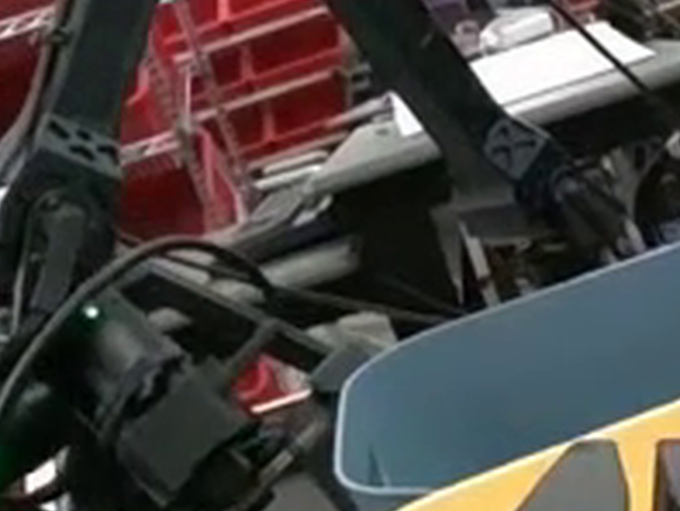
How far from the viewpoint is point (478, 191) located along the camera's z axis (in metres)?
0.743

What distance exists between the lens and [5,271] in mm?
543

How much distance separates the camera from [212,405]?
504mm

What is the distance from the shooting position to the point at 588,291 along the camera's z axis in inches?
20.05

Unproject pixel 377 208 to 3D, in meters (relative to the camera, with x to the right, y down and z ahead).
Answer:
(0.043, -0.046, 1.131)

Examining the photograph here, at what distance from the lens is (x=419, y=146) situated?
1.089m

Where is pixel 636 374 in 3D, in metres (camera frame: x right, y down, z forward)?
(0.141, 0.056, 0.511)

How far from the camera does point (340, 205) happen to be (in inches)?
45.11

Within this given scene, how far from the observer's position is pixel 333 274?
112.8 cm

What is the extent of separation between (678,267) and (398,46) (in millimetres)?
253

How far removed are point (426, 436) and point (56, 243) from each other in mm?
188

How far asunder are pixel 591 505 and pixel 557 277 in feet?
2.283

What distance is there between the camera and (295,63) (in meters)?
3.605

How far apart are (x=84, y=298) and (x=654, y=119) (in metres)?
0.747

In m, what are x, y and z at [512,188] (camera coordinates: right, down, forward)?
(0.115, -0.044, 0.725)

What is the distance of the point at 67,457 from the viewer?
0.550 metres
